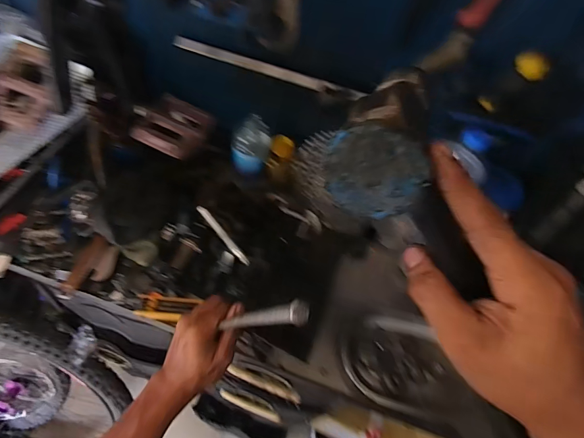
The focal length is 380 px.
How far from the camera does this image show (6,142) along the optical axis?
1.873 feet

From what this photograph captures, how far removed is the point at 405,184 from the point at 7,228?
76.6cm

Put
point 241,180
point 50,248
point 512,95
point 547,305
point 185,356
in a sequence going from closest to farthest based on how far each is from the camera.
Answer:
point 547,305 < point 185,356 < point 512,95 < point 50,248 < point 241,180

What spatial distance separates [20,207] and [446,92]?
785 mm

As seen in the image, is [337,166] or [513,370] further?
[513,370]

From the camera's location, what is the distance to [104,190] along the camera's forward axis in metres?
0.615

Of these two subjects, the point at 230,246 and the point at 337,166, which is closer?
the point at 337,166

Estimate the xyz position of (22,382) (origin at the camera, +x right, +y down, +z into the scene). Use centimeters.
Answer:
(-74.2, 44.7, 97.1)

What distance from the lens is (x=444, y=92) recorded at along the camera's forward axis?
0.605 metres

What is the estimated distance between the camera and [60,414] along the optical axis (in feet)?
3.622

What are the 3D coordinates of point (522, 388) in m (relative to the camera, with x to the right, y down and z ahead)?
(0.122, 0.091, 0.235)

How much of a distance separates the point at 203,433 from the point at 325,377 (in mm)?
878

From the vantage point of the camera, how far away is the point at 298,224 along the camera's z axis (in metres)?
0.785

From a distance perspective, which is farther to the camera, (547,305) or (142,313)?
(142,313)

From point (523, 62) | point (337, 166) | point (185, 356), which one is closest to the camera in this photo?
point (337, 166)

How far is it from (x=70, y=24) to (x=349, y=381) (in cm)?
64.2

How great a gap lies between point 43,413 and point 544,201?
137.1 cm

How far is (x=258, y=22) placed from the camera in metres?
0.582

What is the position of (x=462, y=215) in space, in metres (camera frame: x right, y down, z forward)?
(0.092, -0.003, 0.227)

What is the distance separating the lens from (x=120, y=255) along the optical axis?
647 millimetres

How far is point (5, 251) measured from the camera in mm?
672

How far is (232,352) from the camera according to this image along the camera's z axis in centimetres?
45.7

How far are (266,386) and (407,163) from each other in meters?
0.647
